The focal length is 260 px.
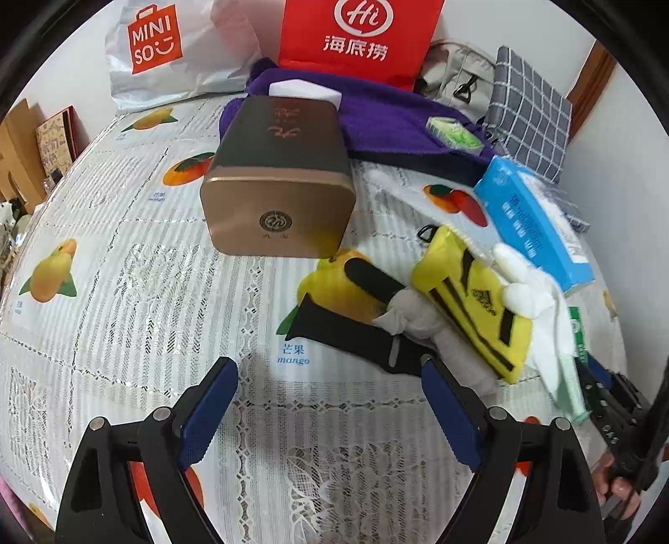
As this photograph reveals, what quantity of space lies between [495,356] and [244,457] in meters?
0.152

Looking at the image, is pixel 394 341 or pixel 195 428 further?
pixel 394 341

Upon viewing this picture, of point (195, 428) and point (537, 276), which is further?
point (537, 276)

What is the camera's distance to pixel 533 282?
15.2cm

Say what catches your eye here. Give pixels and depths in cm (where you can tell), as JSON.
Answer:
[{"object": "white bag", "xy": [167, 45]}, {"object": "yellow mesh pouch", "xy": [472, 301]}, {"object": "black strap", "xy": [356, 339], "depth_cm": 14.6}, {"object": "purple towel", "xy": [385, 112], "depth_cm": 30.9}, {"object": "red bag", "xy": [359, 37]}, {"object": "white block", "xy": [301, 90], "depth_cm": 23.4}]

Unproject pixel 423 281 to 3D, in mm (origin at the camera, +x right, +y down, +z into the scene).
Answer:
(51, -5, 136)

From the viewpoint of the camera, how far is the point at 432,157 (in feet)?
0.719

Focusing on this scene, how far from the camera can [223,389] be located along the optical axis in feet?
0.308

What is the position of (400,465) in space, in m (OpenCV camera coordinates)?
(0.039, 0.098, 0.116)

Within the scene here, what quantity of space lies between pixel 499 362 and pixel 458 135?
302 mm

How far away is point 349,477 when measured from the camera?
0.360 ft

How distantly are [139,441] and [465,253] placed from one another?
0.182 meters

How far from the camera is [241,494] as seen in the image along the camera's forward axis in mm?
94

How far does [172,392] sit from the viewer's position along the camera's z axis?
0.367 ft

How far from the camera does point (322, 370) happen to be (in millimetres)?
135

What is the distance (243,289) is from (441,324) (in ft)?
0.387

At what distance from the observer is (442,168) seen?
0.235m

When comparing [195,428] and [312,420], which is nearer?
[195,428]
